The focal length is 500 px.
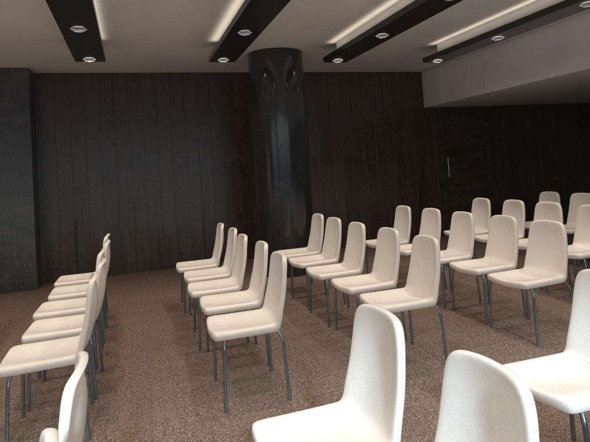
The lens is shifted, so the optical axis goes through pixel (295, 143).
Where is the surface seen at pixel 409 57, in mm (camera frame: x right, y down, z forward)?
(1885, -1400, 8283)

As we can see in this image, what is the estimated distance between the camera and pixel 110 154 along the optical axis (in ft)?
25.9

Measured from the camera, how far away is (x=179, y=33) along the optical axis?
234 inches

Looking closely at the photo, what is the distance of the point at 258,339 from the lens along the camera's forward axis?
4.44 m

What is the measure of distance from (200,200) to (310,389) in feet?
17.0

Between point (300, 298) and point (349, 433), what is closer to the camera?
point (349, 433)

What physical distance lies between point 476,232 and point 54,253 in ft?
19.9

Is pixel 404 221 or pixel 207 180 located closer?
pixel 404 221

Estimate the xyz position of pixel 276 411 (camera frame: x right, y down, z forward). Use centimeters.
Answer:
(-11, 165, 311)

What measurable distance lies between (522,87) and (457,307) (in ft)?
13.2

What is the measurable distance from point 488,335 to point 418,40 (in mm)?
4223

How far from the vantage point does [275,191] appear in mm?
6901

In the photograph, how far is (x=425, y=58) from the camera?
24.6 ft

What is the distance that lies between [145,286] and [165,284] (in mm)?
270

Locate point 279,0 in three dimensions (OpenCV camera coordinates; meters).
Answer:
(-0.14, -1.22, 4.31)

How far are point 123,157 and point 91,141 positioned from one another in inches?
20.5

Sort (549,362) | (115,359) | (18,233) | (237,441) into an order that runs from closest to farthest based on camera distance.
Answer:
(549,362), (237,441), (115,359), (18,233)

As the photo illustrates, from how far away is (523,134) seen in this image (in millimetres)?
10355

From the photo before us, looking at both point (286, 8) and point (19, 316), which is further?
point (19, 316)

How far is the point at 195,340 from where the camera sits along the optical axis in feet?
14.8

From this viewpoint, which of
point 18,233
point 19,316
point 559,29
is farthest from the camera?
point 18,233

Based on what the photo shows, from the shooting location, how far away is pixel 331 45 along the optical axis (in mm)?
7049

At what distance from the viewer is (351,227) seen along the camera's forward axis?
5.17 metres
